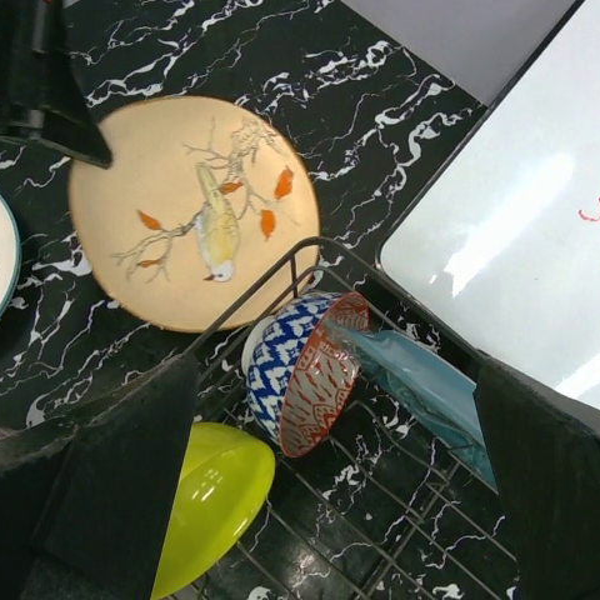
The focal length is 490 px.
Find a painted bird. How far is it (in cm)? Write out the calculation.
Pixel: (216, 224)
Edges: (204, 165), (227, 280)
Apparent size = √((227 − 204)² + (280 − 165)²) = 117 px
Actual size ≈ 10.1 cm
Distance = focal length × actual size ÷ apparent size = 490 × 10.1 ÷ 117 = 42.3 cm
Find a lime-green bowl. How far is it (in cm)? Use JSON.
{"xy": [228, 465], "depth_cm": 32.2}
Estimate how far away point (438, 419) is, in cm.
37.0
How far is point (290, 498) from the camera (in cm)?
37.8
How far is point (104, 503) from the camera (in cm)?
9.1
